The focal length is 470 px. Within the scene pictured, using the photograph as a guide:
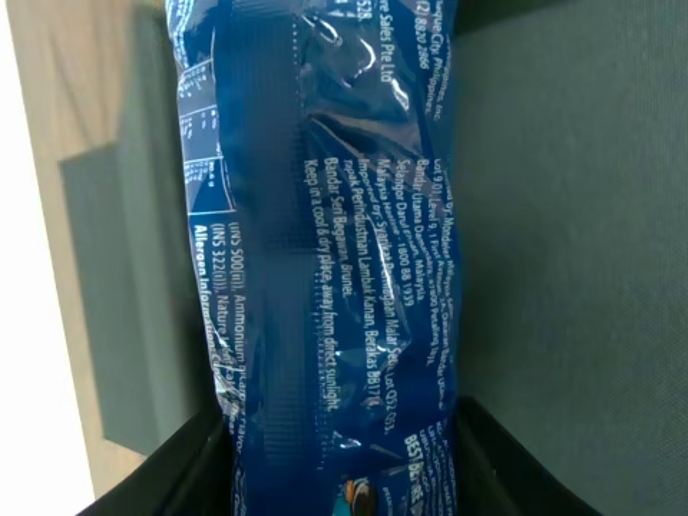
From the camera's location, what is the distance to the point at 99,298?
311 millimetres

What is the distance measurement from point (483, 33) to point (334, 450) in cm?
12.4

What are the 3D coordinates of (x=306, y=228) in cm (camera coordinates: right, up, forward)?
(-0.6, 0.5, 7.3)

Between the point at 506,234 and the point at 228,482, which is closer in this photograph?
the point at 228,482

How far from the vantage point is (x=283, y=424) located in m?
0.072

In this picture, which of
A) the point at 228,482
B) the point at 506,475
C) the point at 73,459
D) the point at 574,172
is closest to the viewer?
the point at 506,475

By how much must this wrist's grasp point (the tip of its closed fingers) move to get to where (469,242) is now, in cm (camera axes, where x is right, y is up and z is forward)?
(4.2, 3.9, 5.4)

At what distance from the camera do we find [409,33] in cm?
7.8

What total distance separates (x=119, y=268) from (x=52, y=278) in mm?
123

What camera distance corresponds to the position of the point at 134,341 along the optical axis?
29.1 cm

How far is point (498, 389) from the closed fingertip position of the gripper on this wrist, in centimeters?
7.6

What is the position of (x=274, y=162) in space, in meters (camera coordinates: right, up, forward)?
(-0.011, 0.015, 0.074)

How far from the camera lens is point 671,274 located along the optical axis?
0.392 ft

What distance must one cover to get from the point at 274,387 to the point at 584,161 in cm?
10.5

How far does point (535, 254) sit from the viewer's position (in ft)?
0.452

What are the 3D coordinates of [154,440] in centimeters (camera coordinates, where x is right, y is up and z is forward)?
(-12.1, -11.6, 29.2)

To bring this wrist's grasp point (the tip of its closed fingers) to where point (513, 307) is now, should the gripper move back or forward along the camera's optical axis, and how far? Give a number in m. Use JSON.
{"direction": "forward", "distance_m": 0.048}

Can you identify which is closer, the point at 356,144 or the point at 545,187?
the point at 356,144

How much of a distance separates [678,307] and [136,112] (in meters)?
0.261

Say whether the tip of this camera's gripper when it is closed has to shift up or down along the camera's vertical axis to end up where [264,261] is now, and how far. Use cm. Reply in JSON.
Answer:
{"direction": "up", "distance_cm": 3.3}

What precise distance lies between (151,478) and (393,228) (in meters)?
0.050

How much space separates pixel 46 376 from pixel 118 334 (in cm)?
11.5

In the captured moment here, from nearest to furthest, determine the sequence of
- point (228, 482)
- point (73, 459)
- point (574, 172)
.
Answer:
point (228, 482)
point (574, 172)
point (73, 459)

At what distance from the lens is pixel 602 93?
0.122m

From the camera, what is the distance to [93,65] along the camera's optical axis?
0.277 meters

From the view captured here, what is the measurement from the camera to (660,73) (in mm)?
115
